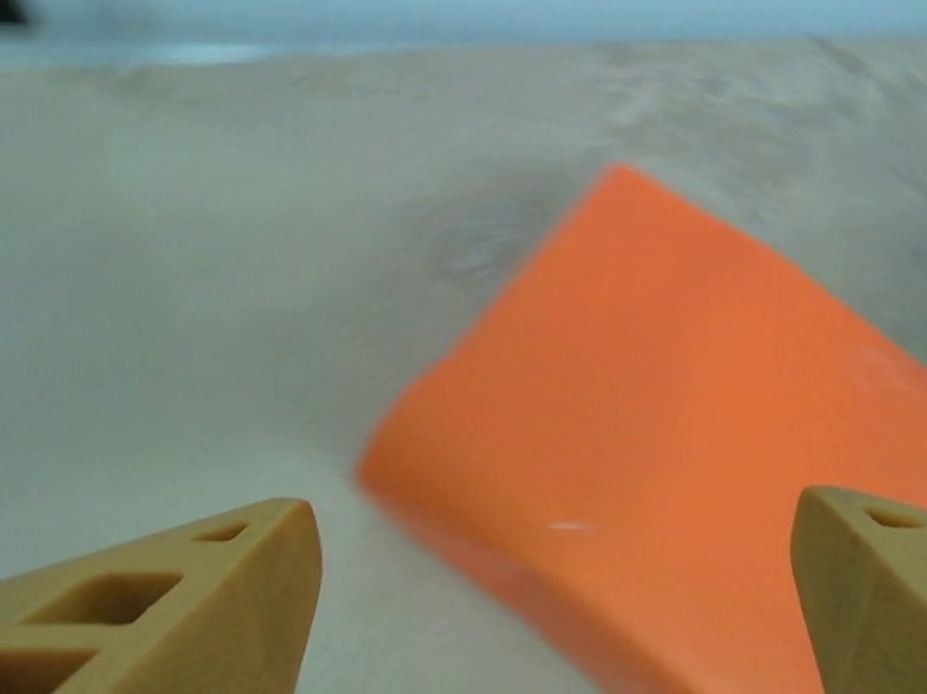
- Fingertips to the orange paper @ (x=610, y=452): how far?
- 11.0 cm.
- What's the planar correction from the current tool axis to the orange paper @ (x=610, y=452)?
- 1.8 cm to the right; 6.3 cm down.
